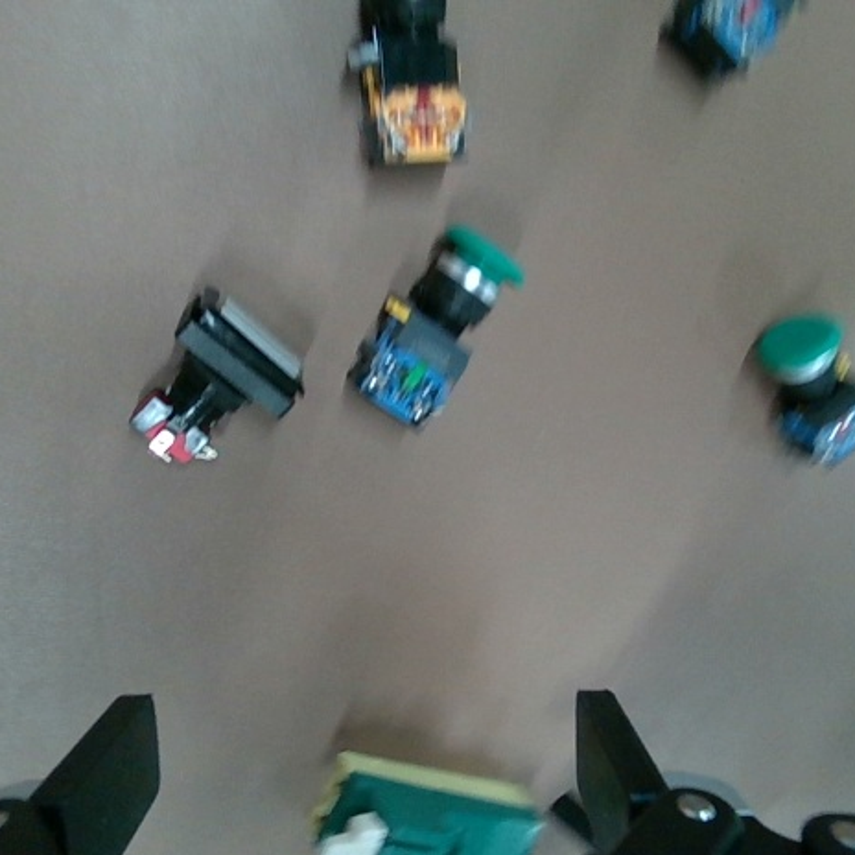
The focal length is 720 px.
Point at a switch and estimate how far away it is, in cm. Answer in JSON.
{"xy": [437, 839], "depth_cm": 34.5}
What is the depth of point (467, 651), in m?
0.373
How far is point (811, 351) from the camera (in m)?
0.343
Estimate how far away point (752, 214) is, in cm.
34.4
